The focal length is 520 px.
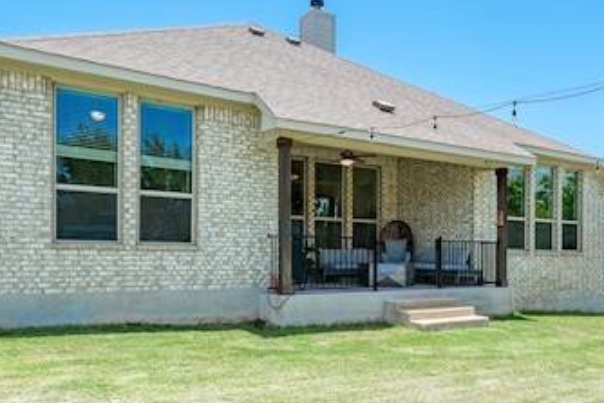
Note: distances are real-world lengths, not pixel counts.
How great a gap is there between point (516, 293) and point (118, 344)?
8848 mm

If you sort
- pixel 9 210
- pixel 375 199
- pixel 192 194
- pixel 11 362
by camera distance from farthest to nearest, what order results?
pixel 375 199, pixel 192 194, pixel 9 210, pixel 11 362

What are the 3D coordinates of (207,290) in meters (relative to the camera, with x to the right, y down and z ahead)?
(-1.55, 1.46, 8.38)

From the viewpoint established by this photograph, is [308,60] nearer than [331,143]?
No

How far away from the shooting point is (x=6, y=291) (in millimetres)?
7062

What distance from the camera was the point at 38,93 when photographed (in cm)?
752

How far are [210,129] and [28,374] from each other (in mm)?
4873

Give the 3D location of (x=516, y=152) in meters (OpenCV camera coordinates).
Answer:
(4.37, -0.97, 10.62)

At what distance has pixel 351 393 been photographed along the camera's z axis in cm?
452

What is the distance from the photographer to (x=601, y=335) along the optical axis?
27.0ft

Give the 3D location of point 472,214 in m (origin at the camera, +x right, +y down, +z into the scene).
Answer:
(3.74, 0.30, 11.26)

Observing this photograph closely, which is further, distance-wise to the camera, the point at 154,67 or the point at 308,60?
the point at 308,60

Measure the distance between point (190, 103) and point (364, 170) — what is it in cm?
474

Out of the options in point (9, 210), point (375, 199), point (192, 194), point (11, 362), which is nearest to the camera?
point (11, 362)

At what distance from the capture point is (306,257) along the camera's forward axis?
9.99 m

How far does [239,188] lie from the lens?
8.79 metres

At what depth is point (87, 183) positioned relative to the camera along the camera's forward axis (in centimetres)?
780

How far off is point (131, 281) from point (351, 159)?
498 centimetres

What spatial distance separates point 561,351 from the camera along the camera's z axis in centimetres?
670

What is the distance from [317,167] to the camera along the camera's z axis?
11.2m

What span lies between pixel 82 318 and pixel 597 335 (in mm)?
8104

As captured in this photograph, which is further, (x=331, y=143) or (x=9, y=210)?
(x=331, y=143)

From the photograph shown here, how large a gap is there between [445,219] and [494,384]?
703 cm
